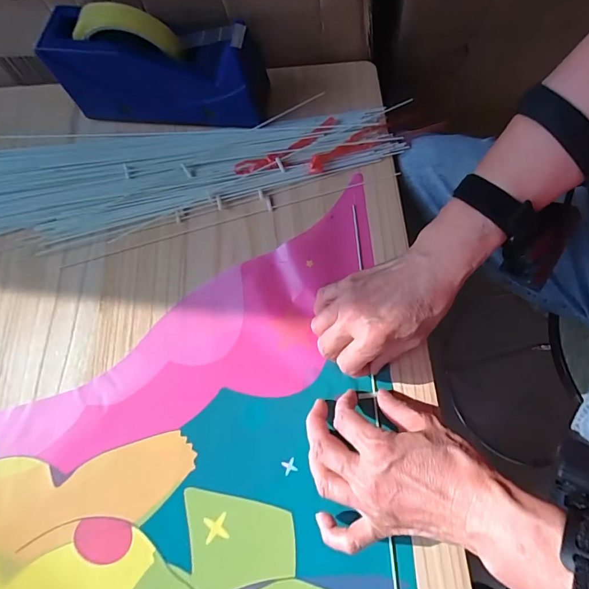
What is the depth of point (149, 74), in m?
0.379
